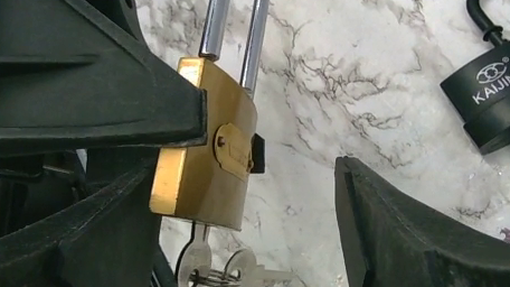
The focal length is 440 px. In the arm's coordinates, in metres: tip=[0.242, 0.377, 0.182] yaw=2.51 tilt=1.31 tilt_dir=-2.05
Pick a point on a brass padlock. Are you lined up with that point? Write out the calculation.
Brass padlock: pixel (201, 181)
Going straight down, the gripper lands at: (251, 169)
Gap right in the picture ≈ 0.001 m
Gap up in the picture ≈ -0.010 m
Picture right, in the arm's axes = (cos(yaw), sin(yaw)) = (cos(2.51), sin(2.51)) = (-0.807, 0.590)
Picture up, in the arm's axes = (-sin(yaw), cos(yaw)) = (-0.590, -0.807)
Move = gap right × picture right + gap up × picture up = 0.001 × (-0.807, 0.590) + (-0.010) × (-0.590, -0.807) = (0.005, 0.009) m
Target = tip + move = (0.242, 0.377) + (0.005, 0.009) = (0.247, 0.386) m
Distance to move = √(0.005² + 0.009²) = 0.010 m
Lined up (within 0.02 m)? 0.010 < 0.02, so yes
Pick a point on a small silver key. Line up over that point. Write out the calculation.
Small silver key: pixel (194, 265)
Going straight down, the gripper lands at: (251, 169)
Gap right in the picture ≈ -0.015 m
Gap up in the picture ≈ -0.031 m
Picture right, in the arm's axes = (cos(yaw), sin(yaw)) = (cos(2.51), sin(2.51)) = (-0.807, 0.590)
Picture up, in the arm's axes = (-sin(yaw), cos(yaw)) = (-0.590, -0.807)
Move = gap right × picture right + gap up × picture up = -0.015 × (-0.807, 0.590) + (-0.031) × (-0.590, -0.807) = (0.030, 0.016) m
Target = tip + move = (0.242, 0.377) + (0.030, 0.016) = (0.272, 0.393) m
Distance to move = √(0.030² + 0.016²) = 0.034 m
Already lined up (within 0.02 m)? 0.034 ≥ 0.02, so no
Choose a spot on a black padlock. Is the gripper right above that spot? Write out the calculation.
Black padlock: pixel (504, 94)
Going straight down, the gripper lands at: (251, 169)
Gap right in the picture ≈ 0.080 m
Gap up in the picture ≈ 0.061 m
Picture right, in the arm's axes = (cos(yaw), sin(yaw)) = (cos(2.51), sin(2.51)) = (-0.807, 0.590)
Picture up, in the arm's axes = (-sin(yaw), cos(yaw)) = (-0.590, -0.807)
Move = gap right × picture right + gap up × picture up = 0.080 × (-0.807, 0.590) + 0.061 × (-0.590, -0.807) = (-0.101, -0.002) m
Target = tip + move = (0.242, 0.377) + (-0.101, -0.002) = (0.141, 0.375) m
Distance to move = √((-0.101)² + (-0.002)²) = 0.101 m
Lined up (within 0.02 m)? 0.101 ≥ 0.02, so no
